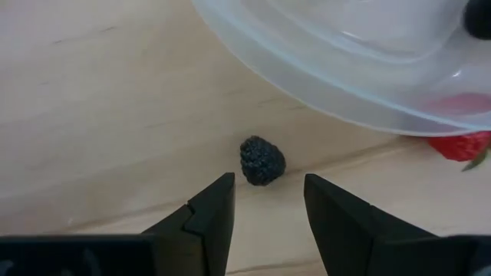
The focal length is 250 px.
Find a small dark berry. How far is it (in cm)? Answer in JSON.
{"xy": [261, 159], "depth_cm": 14.0}
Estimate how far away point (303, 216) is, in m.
0.161
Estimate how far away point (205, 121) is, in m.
0.152
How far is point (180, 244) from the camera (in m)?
0.046
